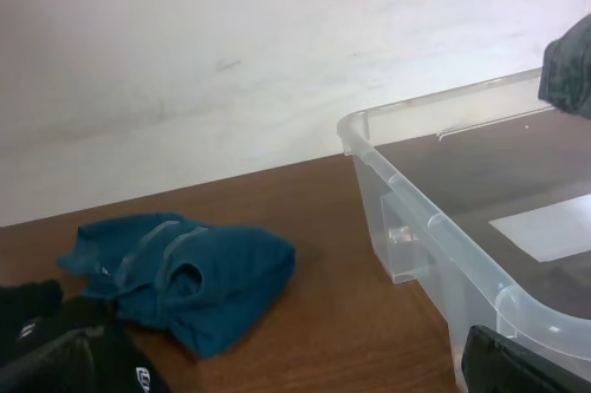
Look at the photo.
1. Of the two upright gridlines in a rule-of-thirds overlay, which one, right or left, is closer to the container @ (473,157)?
right
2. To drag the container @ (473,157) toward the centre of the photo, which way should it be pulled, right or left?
left
